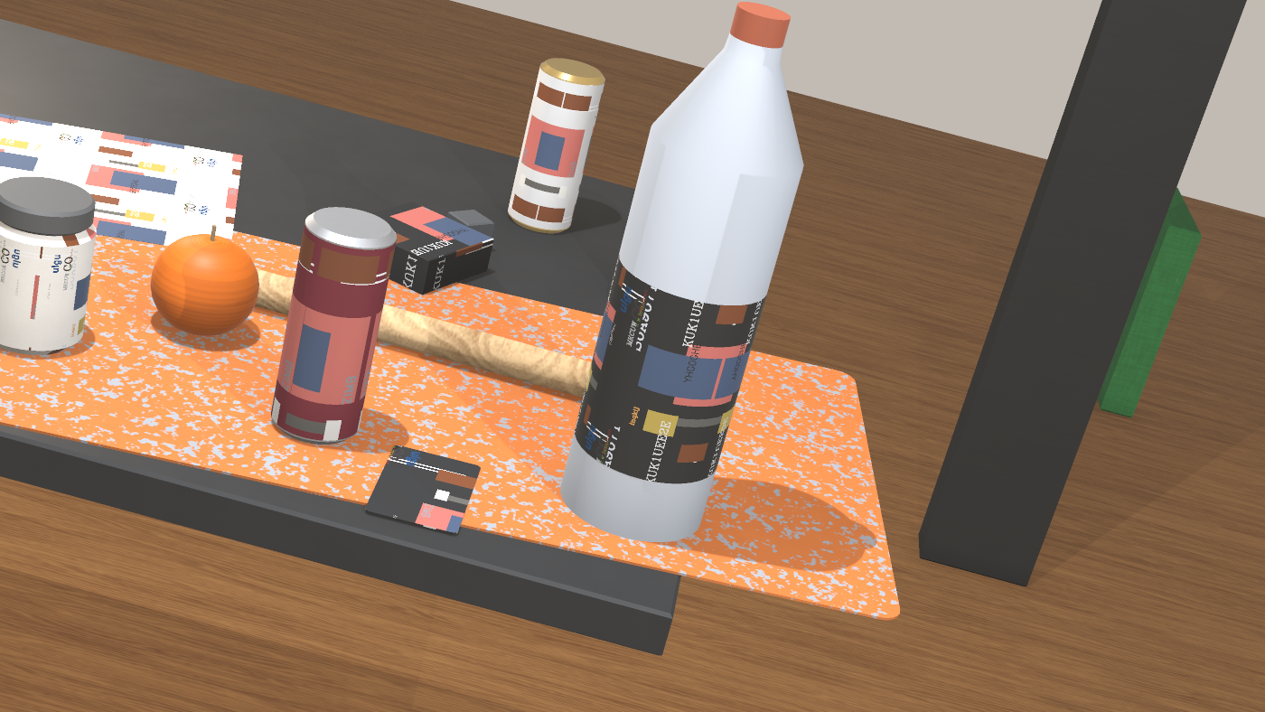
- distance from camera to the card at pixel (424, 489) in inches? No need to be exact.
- 43 inches.
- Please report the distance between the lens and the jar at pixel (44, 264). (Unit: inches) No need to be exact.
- 43 inches.
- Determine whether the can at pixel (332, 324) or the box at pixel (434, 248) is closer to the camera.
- The can.
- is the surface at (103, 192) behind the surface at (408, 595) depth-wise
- Nope.
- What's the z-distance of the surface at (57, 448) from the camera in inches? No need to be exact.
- 41 inches.
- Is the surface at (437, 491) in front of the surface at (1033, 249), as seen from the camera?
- Yep.
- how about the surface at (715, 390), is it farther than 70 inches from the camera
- Nope.
